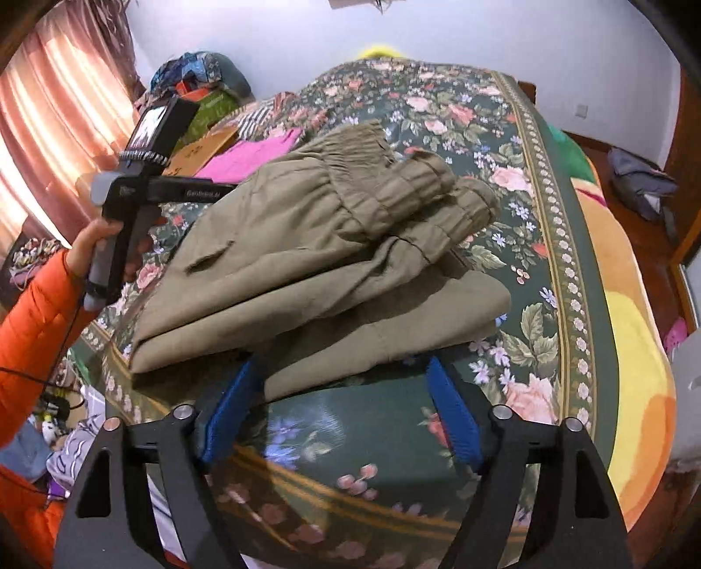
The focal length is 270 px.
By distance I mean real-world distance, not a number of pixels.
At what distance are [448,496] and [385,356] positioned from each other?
0.069 meters

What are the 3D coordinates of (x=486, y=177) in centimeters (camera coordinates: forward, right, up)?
(27.3, 17.3, 13.6)

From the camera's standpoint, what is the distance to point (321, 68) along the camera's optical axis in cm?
122.6

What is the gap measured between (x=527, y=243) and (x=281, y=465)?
0.248 meters

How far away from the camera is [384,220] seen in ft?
0.342

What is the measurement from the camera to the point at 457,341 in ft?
0.366

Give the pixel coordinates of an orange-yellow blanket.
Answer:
[626, 342]

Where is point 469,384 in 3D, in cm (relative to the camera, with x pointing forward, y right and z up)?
(8.8, 4.7, -3.5)

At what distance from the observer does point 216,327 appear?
9.9 centimetres

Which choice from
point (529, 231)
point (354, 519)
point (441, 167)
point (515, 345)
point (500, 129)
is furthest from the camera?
point (500, 129)

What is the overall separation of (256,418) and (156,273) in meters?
0.330

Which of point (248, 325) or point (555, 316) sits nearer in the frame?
point (248, 325)

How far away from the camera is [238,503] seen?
8.1 cm

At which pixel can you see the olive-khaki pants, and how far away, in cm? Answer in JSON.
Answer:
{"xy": [332, 262], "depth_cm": 10.6}

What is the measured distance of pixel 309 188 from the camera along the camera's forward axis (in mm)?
115

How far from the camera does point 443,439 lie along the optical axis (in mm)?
95

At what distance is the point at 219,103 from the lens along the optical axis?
132.2 centimetres

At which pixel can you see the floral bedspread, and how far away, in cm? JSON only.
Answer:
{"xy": [503, 145], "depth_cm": 29.5}

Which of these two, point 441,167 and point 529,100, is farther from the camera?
point 529,100

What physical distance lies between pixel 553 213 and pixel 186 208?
0.506 m
